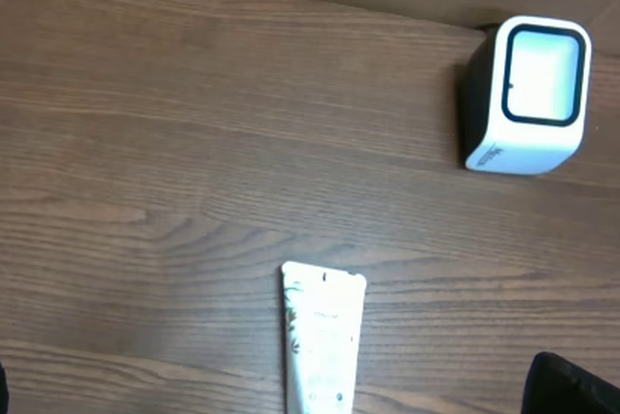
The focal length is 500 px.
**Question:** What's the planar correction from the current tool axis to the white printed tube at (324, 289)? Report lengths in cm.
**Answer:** right: 5.6 / down: 17.7

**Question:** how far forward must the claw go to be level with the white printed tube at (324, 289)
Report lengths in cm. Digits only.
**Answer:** 27.5

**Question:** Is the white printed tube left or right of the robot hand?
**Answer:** right

